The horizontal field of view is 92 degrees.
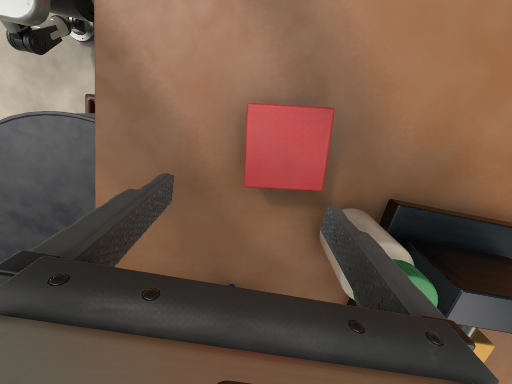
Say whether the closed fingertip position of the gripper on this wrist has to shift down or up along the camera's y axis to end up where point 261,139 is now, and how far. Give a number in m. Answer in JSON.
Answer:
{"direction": "up", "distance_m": 0.046}

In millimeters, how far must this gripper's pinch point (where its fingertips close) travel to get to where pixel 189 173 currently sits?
67

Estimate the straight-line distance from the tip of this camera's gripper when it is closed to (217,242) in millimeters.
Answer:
72

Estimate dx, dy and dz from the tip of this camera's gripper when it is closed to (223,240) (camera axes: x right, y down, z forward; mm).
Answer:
(-28, 41, 46)

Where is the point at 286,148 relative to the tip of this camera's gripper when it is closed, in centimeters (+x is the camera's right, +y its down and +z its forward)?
(2.7, -4.0, -3.4)

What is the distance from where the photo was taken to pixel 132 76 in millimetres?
204

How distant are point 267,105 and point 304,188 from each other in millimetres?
65

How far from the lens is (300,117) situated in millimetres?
167

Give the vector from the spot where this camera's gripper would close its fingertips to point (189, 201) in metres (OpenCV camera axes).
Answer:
(-0.060, 0.000, 0.032)

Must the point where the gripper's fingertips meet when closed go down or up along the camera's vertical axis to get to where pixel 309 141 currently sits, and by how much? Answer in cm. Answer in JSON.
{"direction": "up", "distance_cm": 4.5}

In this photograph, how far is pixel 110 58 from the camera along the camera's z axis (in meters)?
0.200

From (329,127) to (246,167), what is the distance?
64 mm

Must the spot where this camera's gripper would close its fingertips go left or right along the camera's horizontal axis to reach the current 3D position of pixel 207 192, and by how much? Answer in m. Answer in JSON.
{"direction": "left", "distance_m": 0.042}

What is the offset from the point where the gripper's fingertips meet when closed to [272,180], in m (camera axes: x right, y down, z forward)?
(0.017, -0.018, -0.026)

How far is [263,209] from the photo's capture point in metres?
0.243

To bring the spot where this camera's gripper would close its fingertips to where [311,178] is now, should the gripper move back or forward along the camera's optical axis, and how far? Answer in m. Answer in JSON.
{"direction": "back", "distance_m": 0.027}

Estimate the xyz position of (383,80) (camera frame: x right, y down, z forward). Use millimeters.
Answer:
(107, -93, 206)

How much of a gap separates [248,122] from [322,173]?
65 mm

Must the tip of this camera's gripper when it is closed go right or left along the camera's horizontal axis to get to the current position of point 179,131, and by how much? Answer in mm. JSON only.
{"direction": "left", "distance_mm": 63}

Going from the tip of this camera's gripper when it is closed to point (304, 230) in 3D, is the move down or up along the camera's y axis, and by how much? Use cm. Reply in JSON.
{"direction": "down", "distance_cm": 3.0}
